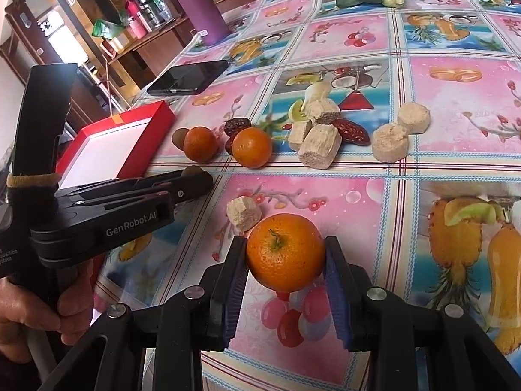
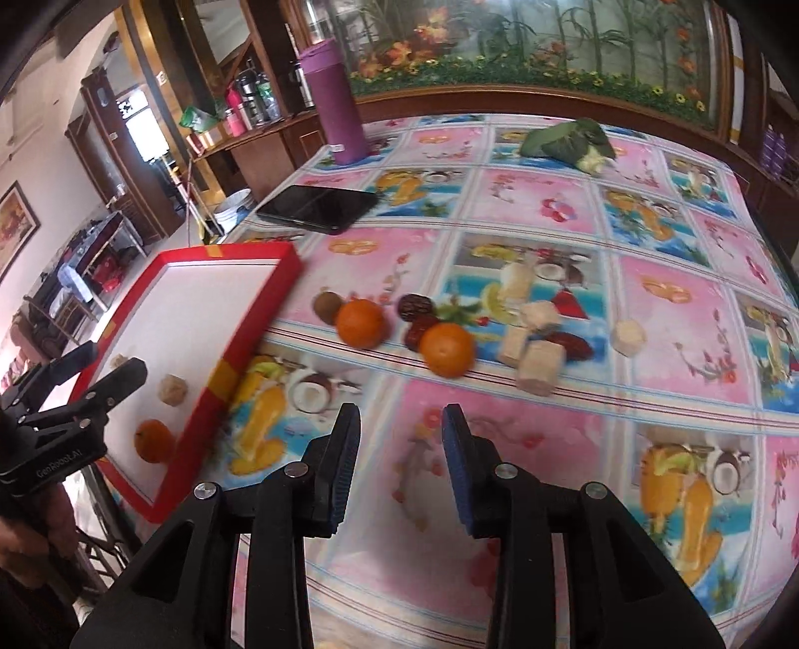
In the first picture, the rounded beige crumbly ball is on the right.
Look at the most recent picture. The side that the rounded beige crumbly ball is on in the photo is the left.
